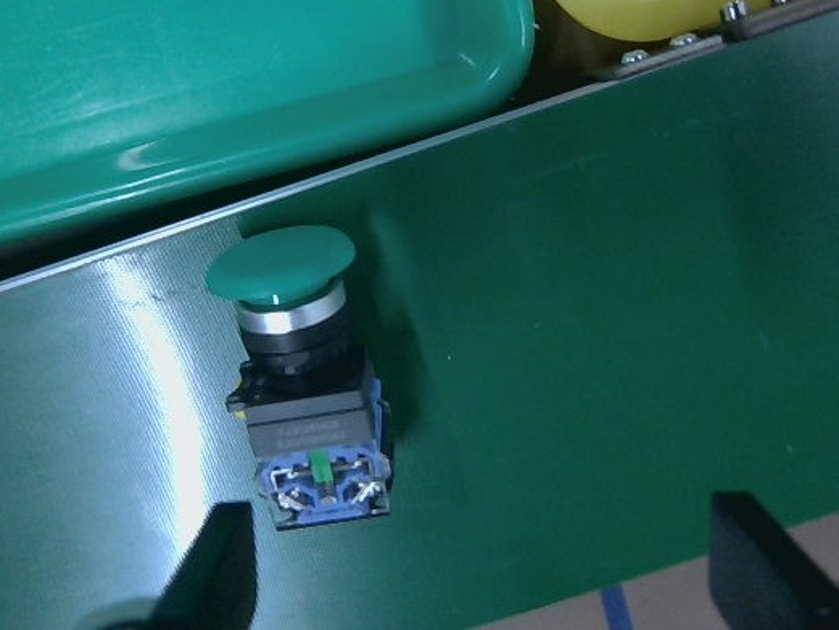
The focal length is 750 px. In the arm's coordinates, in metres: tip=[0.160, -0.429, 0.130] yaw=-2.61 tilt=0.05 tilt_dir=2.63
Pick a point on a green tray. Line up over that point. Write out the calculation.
Green tray: pixel (137, 33)
Spot straight below the gripper: (457, 405)
Error right in the picture ≈ -0.106 m
Error up in the picture ≈ 0.117 m
Picture right, in the arm's axes = (cos(yaw), sin(yaw)) = (cos(-2.61), sin(-2.61)) = (-0.862, -0.507)
Picture up, in the arm's axes = (-sin(yaw), cos(yaw)) = (0.507, -0.862)
Move = error right × picture right + error up × picture up = -0.106 × (-0.862, -0.507) + 0.117 × (0.507, -0.862) = (0.151, -0.047) m
New position = tip + move = (0.160, -0.429) + (0.151, -0.047) = (0.311, -0.476) m
Length of the move = √(0.151² + (-0.047)²) = 0.158 m
Lined up before moving (within 0.02 m)? 0.158 ≥ 0.02, so no
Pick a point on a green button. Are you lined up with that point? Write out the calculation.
Green button: pixel (281, 266)
Spot straight below the gripper: (457, 405)
Error right in the picture ≈ -0.045 m
Error up in the picture ≈ 0.048 m
Picture right, in the arm's axes = (cos(yaw), sin(yaw)) = (cos(-2.61), sin(-2.61)) = (-0.862, -0.507)
Picture up, in the arm's axes = (-sin(yaw), cos(yaw)) = (0.507, -0.862)
Move = error right × picture right + error up × picture up = -0.045 × (-0.862, -0.507) + 0.048 × (0.507, -0.862) = (0.063, -0.019) m
New position = tip + move = (0.160, -0.429) + (0.063, -0.019) = (0.223, -0.448) m
Length of the move = √(0.063² + (-0.019)²) = 0.066 m
Lined up (within 0.02 m)? 0.066 ≥ 0.02, so no
